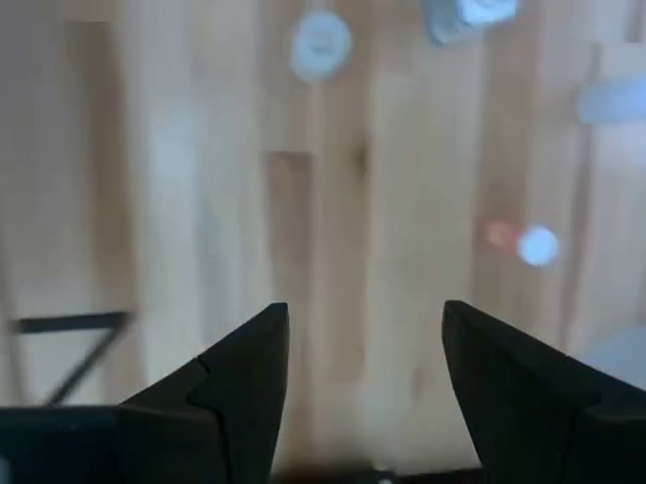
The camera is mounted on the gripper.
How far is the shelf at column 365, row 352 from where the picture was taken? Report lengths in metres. 0.365 metres
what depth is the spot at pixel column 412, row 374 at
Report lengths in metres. 0.375 metres
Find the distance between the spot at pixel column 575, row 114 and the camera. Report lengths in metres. 0.352 metres
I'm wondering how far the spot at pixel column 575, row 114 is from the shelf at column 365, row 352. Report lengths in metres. 0.260 metres
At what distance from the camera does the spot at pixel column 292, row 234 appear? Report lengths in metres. 0.337 metres
